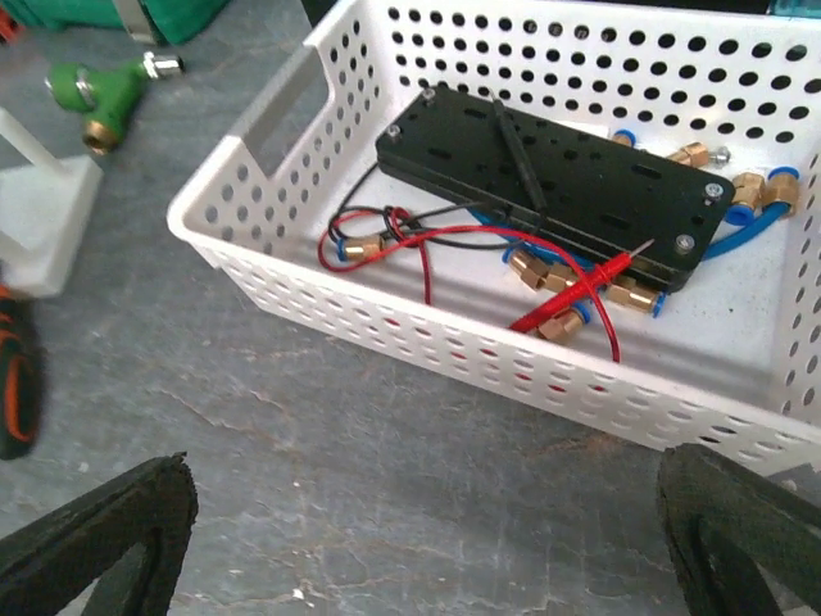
How much left-right adjustment before the fingers are lined up with the basket seen at (720, 372) (cm)? right 14.7 cm
What is the projected distance from the fingertips to the basket seen at (720, 372) along the approach direction (cm)? approximately 12.9 cm
